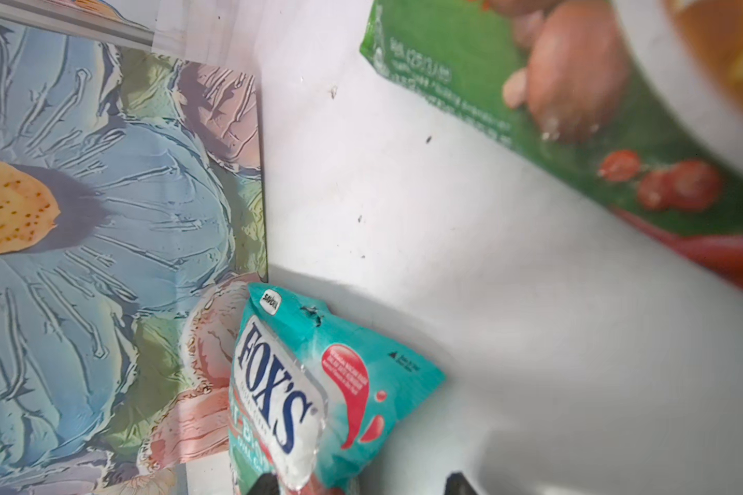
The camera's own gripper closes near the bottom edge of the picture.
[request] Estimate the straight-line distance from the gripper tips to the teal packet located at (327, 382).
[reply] 33 mm
